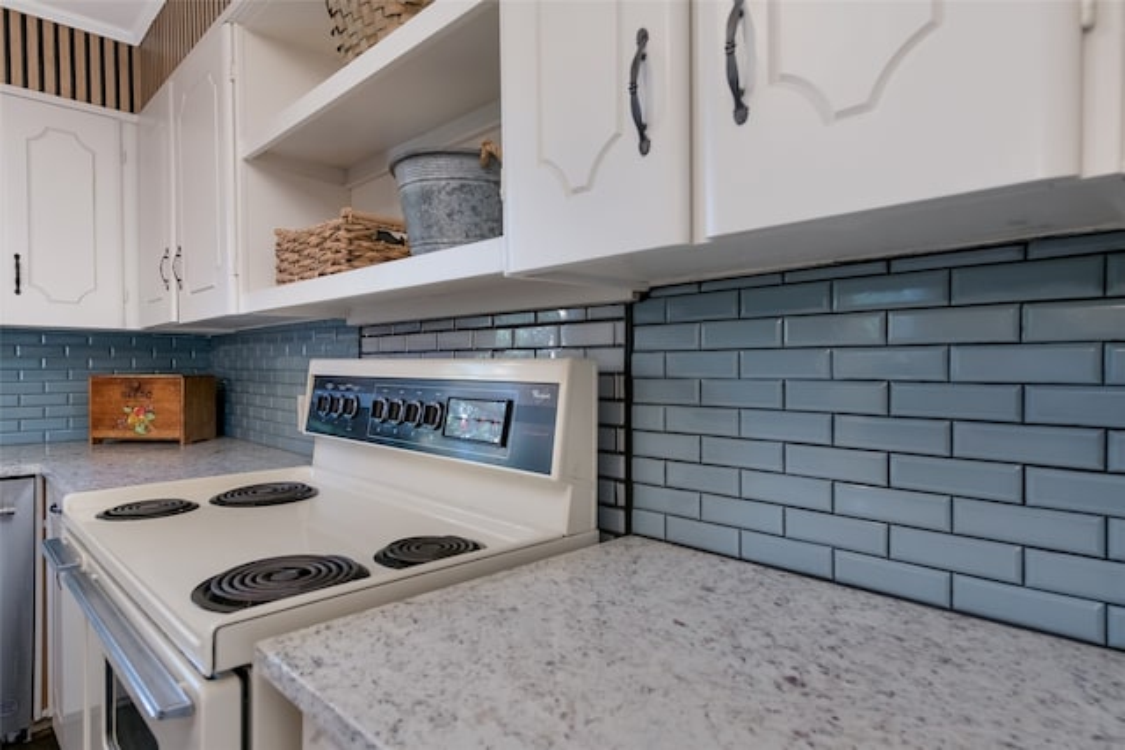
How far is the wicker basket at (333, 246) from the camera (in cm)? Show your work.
Opposite edges: (274, 255), (404, 227)
Physical size ≈ 28.9 cm
Apparent size = √((404 - 274)² + (255 - 227)²) = 133 px
Focal length ≈ 640 px
Depth = focal length × physical size / apparent size = 640 × 28.9 / 133 = 139.1 cm
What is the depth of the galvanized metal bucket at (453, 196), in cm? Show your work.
Opposite edges: (399, 201), (502, 201)
Physical size ≈ 18.5 cm
Apparent size = 502 - 399 = 103 px
Depth = focal length × physical size / apparent size = 640 × 18.5 / 103 = 115.0 cm
